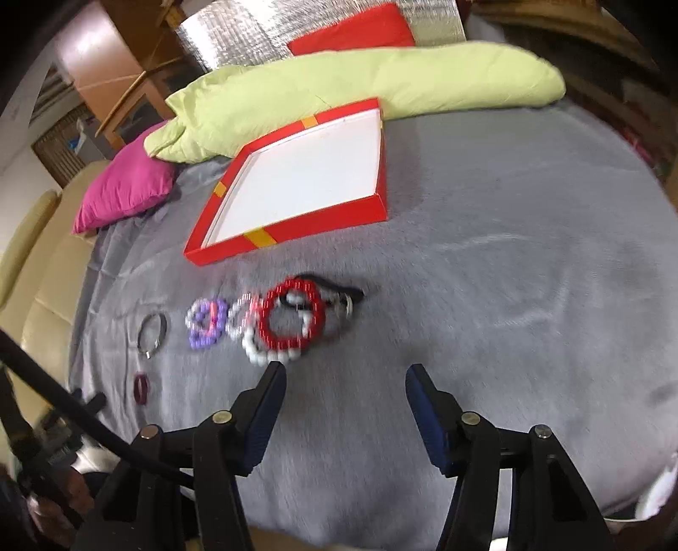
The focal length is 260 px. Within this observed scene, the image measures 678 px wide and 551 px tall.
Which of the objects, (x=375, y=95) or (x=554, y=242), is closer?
(x=554, y=242)

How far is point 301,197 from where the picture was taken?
29.8 cm

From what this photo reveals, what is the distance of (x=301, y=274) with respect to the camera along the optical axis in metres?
0.229

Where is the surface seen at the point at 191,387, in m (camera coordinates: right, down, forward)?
(-0.154, 0.090, 0.221)

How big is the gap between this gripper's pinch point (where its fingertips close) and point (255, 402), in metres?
0.054

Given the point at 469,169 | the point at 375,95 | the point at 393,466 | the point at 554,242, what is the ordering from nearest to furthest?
the point at 393,466 → the point at 554,242 → the point at 469,169 → the point at 375,95

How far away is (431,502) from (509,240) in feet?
0.630

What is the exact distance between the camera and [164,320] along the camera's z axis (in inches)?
11.72

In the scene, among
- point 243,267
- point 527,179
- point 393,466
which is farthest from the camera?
point 243,267

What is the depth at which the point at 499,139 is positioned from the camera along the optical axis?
9.60 inches

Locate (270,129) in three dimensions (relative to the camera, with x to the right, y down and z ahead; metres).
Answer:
(-0.132, -0.304, 0.383)

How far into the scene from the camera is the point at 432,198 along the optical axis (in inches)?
8.80

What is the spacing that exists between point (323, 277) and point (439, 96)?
1.102ft

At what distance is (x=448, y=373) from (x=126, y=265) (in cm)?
75.1

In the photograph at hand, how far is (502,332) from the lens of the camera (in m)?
0.143

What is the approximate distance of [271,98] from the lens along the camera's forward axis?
13.44 inches

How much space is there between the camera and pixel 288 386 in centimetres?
18.2

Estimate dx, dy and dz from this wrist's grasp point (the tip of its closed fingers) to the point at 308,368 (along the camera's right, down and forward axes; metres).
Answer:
(-0.026, 0.014, 0.054)

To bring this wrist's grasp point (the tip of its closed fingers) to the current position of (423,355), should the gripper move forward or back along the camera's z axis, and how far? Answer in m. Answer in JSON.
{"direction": "forward", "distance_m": 0.027}

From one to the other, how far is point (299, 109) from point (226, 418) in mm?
455

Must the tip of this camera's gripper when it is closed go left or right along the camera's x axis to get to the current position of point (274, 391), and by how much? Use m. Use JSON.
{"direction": "left", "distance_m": 0.030}

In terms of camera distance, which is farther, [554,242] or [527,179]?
[527,179]

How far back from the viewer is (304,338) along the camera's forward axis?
0.184 meters

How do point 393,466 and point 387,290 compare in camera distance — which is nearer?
point 393,466

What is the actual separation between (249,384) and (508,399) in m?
0.189

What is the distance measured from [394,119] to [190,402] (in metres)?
0.485

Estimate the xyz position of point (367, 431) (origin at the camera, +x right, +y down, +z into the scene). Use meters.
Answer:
(0.015, 0.082, 0.146)
